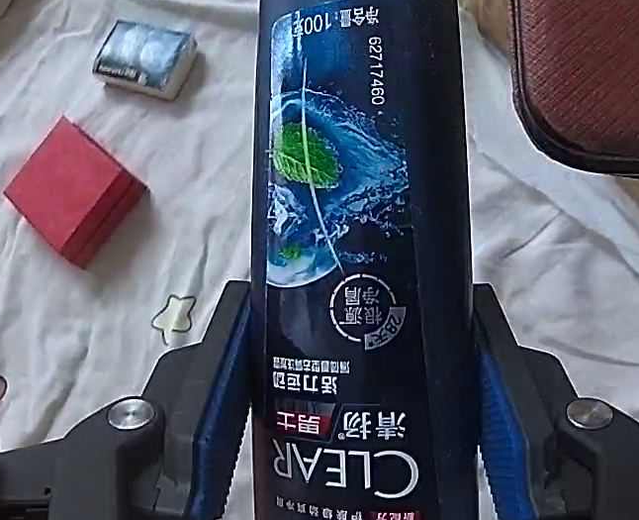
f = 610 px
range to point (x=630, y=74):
3.2 inches
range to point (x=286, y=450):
4.0 inches
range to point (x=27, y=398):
14.2 inches
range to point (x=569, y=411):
3.2 inches
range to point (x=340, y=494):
3.8 inches
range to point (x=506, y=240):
13.5 inches
